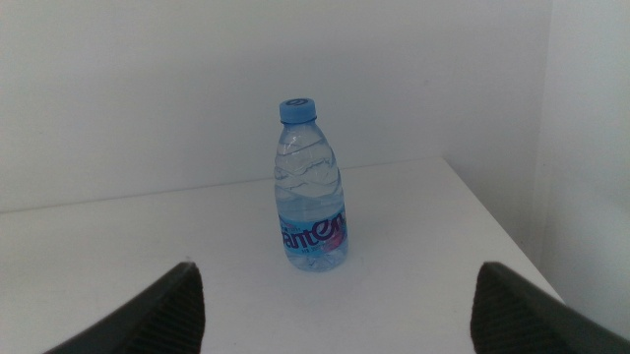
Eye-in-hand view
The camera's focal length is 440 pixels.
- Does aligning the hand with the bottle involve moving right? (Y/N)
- N
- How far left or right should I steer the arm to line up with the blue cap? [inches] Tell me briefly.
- Looks like 0.8 in to the left.
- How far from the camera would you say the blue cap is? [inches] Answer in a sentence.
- It's 14.8 in away.
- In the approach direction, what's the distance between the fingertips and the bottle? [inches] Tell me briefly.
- About 10.5 in along the axis.
